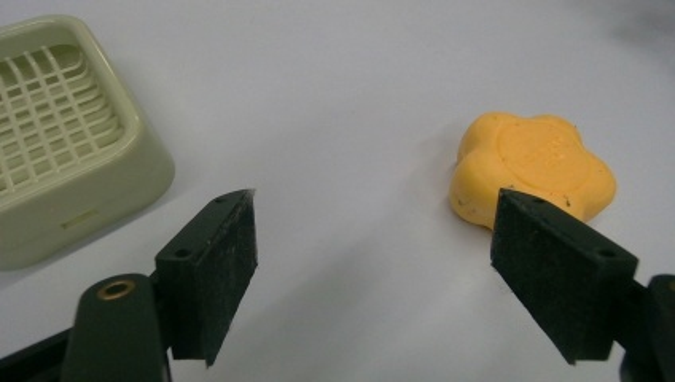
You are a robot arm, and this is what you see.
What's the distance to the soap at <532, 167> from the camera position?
137 millimeters.

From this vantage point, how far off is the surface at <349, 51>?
229 millimeters.

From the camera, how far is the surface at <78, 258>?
146 millimeters.

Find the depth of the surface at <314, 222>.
159 millimeters.

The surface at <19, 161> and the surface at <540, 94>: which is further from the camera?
The surface at <540, 94>.

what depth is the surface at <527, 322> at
138 millimeters.

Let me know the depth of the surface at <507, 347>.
132 millimeters.

